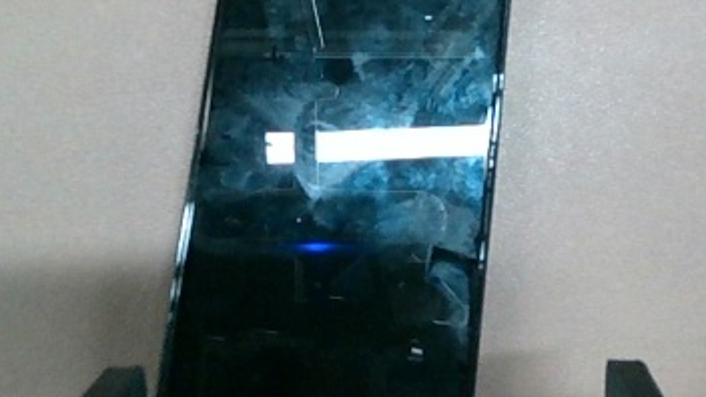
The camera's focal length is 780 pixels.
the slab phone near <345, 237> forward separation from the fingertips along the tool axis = 12 mm
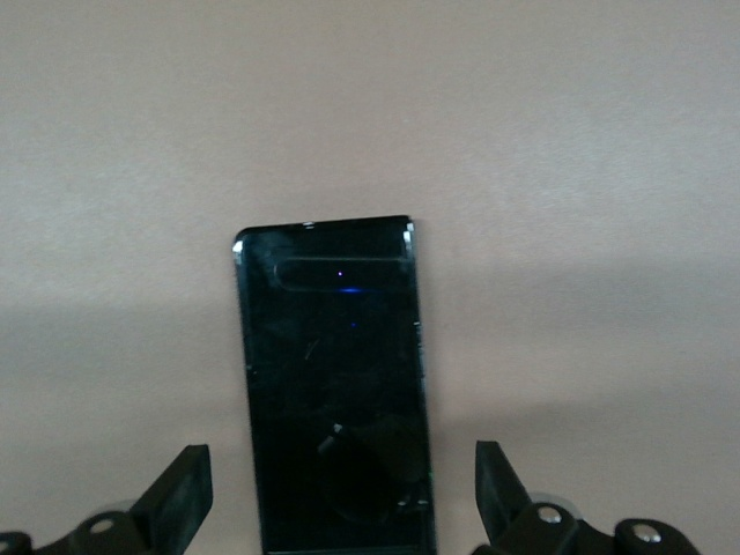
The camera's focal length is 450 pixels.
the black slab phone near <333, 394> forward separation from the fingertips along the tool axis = 18 mm
